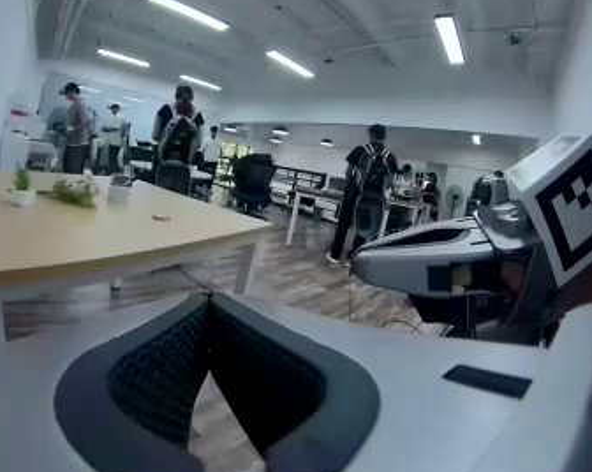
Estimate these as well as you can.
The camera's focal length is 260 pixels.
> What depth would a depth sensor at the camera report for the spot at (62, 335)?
0.06 m.
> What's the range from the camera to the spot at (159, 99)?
4.16 m.
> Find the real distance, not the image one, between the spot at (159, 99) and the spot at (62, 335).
5.45 m.
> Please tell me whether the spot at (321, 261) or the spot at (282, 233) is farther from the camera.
The spot at (282, 233).
